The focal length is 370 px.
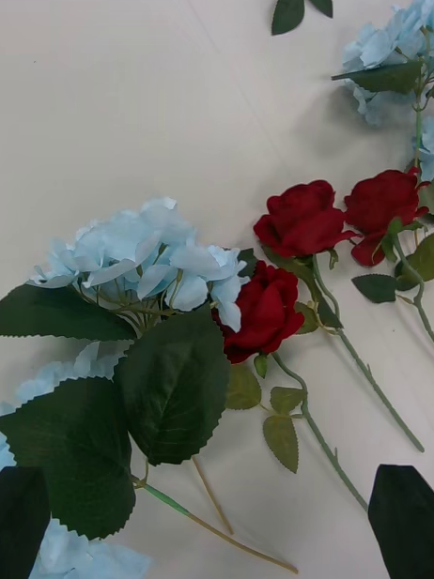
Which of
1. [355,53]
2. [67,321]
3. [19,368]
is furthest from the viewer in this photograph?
[355,53]

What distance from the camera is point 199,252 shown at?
0.814 ft

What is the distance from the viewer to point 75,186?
1.075ft

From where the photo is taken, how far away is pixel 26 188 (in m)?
0.314

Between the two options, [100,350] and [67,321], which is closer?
[67,321]

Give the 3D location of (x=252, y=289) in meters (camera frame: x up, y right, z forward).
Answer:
(0.000, 0.028, 0.295)

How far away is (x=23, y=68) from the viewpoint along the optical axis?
1.083ft

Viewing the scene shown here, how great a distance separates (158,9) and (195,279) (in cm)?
31.7

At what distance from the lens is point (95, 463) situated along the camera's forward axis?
206 mm

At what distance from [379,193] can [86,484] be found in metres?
0.354

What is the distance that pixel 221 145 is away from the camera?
1.251 ft

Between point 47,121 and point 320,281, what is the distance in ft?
0.975

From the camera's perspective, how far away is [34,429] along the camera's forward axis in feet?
0.620

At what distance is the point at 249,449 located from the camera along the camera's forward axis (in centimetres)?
33.8

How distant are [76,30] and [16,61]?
2.65 inches

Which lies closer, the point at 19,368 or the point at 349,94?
the point at 19,368

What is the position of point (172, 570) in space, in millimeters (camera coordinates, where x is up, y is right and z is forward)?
(-235, -37, 300)

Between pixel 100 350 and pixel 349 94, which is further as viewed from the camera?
pixel 349 94

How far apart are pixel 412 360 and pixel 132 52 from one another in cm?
44.4

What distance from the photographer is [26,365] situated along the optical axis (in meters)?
0.291

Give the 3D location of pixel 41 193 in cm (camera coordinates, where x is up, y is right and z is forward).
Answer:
(8.3, -15.2, 31.7)

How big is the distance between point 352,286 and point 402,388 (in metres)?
0.126

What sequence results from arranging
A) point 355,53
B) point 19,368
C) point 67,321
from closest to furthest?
1. point 67,321
2. point 19,368
3. point 355,53
